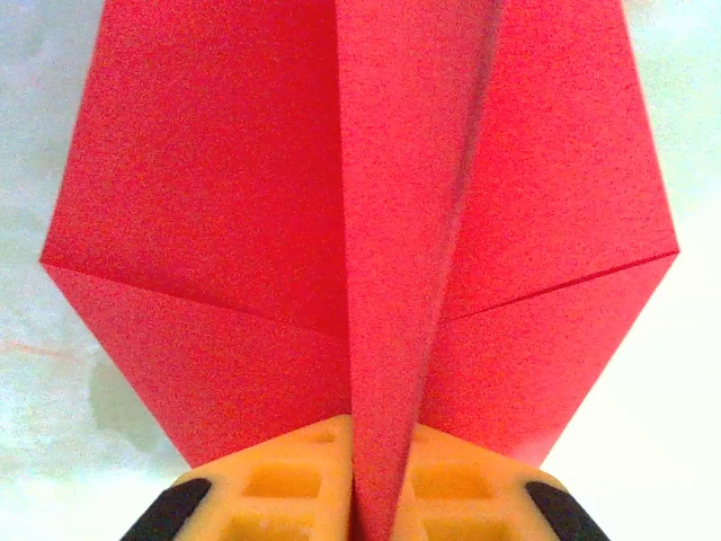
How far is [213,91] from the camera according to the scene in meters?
0.074

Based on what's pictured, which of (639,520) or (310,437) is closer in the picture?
(310,437)

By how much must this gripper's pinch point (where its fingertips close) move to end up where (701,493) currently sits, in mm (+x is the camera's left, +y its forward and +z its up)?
(-80, 10, -24)

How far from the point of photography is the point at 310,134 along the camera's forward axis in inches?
2.97

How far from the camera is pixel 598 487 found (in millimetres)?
103

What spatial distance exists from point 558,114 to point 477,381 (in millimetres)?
49

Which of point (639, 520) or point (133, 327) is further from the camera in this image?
point (639, 520)

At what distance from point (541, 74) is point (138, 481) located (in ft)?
0.368

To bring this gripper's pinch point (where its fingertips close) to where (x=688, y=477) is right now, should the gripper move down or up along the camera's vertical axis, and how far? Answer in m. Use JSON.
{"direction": "down", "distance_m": 0.019}

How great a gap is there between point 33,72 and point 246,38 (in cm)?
3.6

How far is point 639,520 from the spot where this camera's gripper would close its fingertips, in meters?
0.074

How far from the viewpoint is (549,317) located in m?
0.081

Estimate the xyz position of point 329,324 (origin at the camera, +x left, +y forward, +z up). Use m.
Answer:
(0.006, 0.081, -0.010)

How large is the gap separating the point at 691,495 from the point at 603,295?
0.211 ft

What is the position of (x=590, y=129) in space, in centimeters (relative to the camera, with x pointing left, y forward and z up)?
(-4.0, 7.5, 2.4)

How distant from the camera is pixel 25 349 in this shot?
3.34 inches

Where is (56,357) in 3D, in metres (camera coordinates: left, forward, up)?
(0.059, 0.086, -0.017)

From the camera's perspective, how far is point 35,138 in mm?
75

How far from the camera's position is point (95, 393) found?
0.290ft

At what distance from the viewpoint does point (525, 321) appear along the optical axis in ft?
0.266

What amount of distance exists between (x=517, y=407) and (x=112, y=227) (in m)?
0.081

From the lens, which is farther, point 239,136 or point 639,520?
point 639,520

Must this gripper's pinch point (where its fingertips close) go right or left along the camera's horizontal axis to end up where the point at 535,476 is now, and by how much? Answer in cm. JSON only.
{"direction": "right", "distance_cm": 2.5}

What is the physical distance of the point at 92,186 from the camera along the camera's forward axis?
3.01 inches

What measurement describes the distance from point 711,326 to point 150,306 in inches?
4.48
